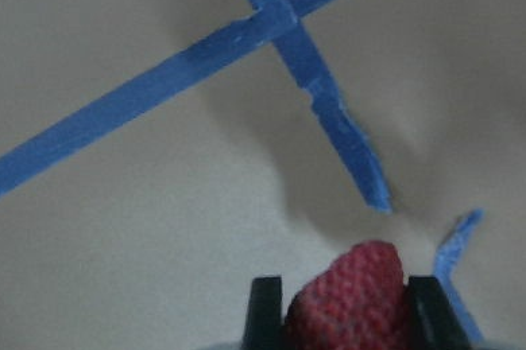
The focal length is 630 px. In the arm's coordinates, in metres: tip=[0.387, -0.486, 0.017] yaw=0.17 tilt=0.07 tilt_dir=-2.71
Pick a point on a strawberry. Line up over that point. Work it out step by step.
Strawberry: at (347, 318)
Going straight down, the gripper lands at: (345, 316)
Offset right in the image ≈ 0.001 m
Offset up in the image ≈ 0.011 m
Image right, in the arm's axes = (cos(yaw), sin(yaw)) = (cos(0.17), sin(0.17)) = (0.986, 0.169)
Image up, in the arm's axes = (-sin(yaw), cos(yaw)) = (-0.169, 0.986)
Move = offset right × image right + offset up × image up = 0.001 × (0.986, 0.169) + 0.011 × (-0.169, 0.986) = (-0.001, 0.011) m
Goal = tip + move = (0.387, -0.486) + (-0.001, 0.011) = (0.386, -0.475) m
Distance to move = √((-0.001)² + 0.011²) = 0.011 m
Lined up before the move (within 0.02 m)? 0.011 < 0.02, so yes
